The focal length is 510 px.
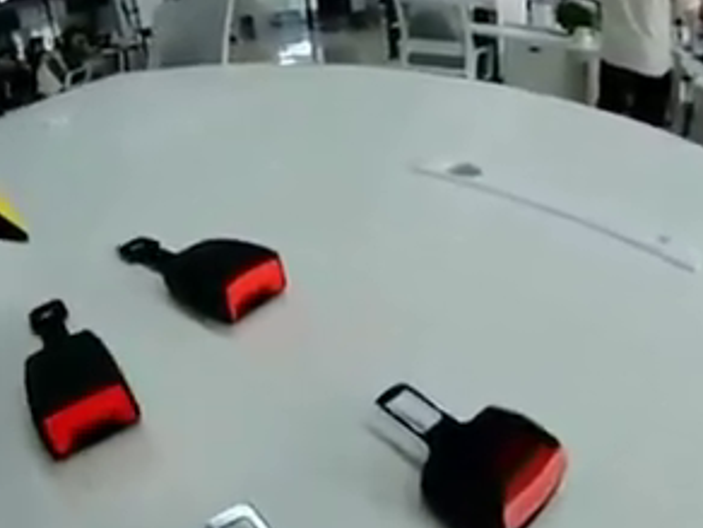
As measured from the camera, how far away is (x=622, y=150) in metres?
0.66

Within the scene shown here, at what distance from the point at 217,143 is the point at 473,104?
1.424 ft

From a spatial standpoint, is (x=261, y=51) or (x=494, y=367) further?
(x=261, y=51)

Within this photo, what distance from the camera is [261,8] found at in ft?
18.64

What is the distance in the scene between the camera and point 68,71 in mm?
4928

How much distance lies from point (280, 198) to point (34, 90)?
579.1cm

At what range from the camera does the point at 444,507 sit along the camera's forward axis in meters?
0.18

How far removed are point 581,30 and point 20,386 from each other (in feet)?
10.77

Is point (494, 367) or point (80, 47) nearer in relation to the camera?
point (494, 367)

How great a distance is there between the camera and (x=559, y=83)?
2.77m

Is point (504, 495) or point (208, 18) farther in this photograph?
point (208, 18)

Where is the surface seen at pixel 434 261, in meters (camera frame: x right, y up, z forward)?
(0.059, 0.003, 0.359)

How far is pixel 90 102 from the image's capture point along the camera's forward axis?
47.64 inches

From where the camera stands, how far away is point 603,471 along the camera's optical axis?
204mm

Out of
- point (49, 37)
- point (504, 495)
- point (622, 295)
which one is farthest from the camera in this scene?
point (49, 37)

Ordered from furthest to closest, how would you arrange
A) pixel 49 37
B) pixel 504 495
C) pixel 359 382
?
pixel 49 37
pixel 359 382
pixel 504 495

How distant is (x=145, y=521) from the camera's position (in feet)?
0.58

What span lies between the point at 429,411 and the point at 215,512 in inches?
4.11

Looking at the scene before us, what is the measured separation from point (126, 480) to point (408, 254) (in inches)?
9.66

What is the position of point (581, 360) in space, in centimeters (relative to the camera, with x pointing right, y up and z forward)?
(13.5, -4.6, 27.1)

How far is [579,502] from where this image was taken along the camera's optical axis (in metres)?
0.19

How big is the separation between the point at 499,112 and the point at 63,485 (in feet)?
2.60

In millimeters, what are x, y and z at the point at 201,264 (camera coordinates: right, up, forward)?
(-92, 1, 306)
